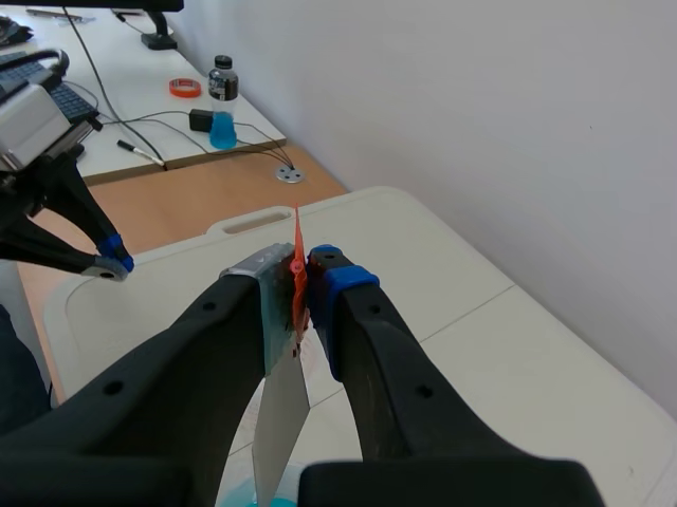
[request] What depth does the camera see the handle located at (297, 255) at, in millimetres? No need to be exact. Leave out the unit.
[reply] 125
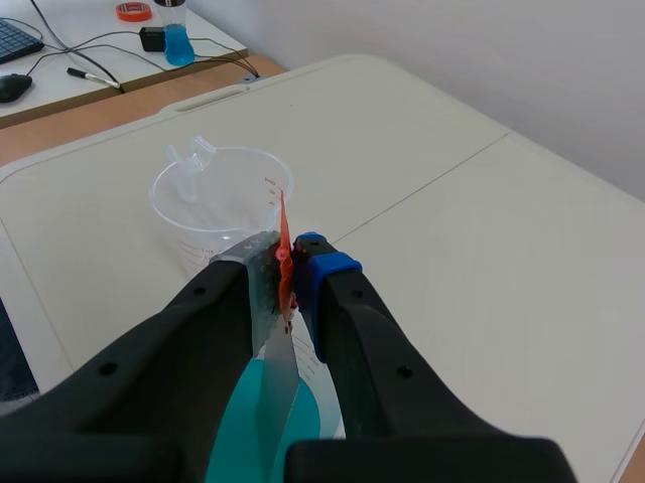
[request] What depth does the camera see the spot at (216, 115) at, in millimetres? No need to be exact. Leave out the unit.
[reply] 471
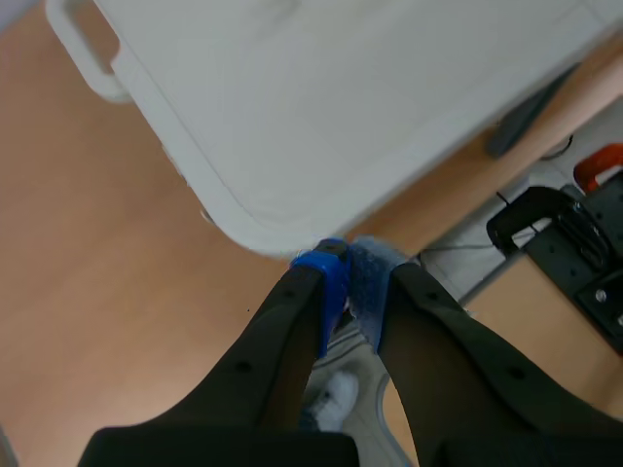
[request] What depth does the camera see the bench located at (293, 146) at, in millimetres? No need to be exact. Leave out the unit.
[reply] 261
